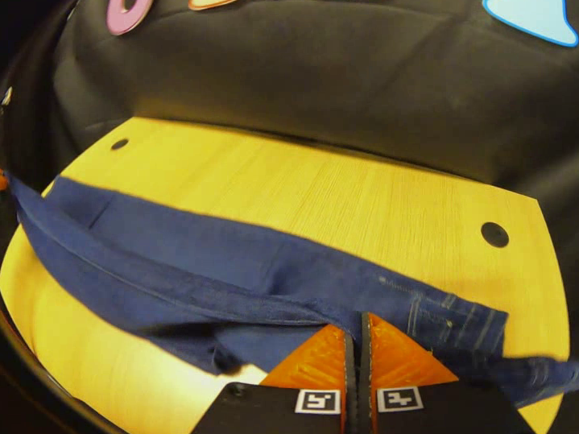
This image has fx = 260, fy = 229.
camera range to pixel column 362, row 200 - 0.387 m
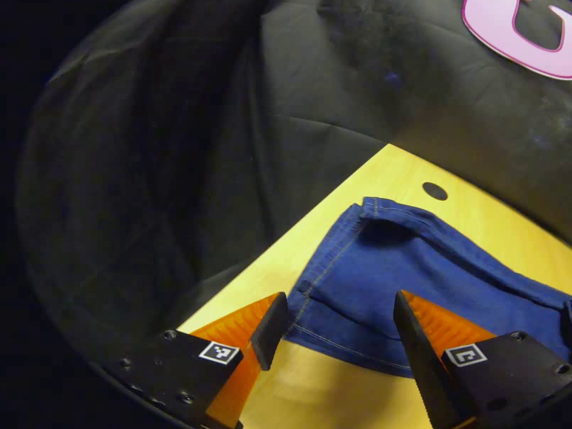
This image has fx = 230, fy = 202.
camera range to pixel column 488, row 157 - 0.296 m
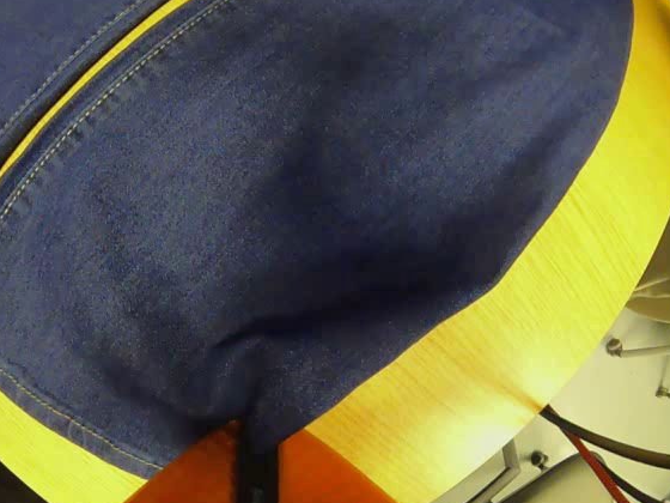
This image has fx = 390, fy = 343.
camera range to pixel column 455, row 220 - 0.126 m
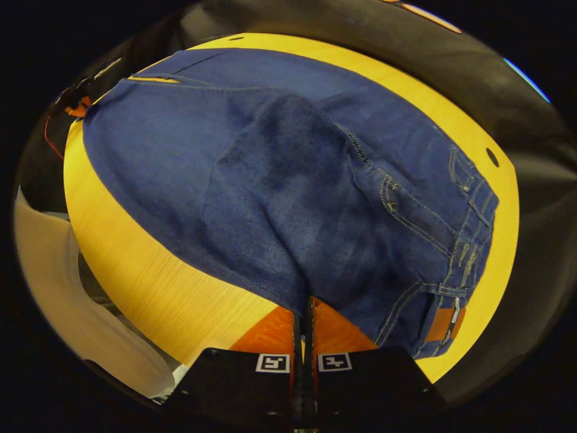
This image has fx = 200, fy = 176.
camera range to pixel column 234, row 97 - 0.194 m
